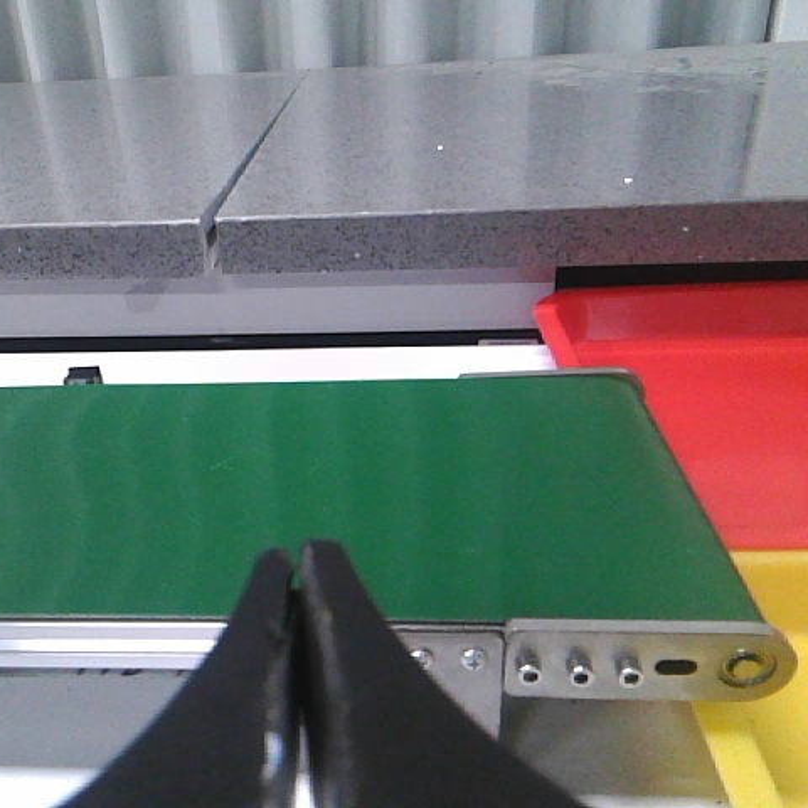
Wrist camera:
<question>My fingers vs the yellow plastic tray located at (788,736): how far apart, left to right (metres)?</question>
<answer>Right by 0.168 m.</answer>
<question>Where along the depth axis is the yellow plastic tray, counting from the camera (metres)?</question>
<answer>~0.288 m.</answer>
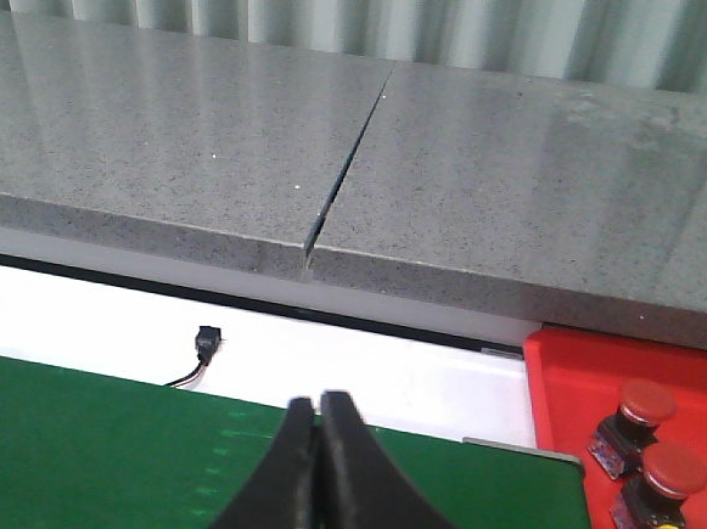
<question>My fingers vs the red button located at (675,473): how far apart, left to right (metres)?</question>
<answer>Right by 0.222 m.</answer>
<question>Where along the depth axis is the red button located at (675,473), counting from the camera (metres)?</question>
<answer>~0.378 m.</answer>
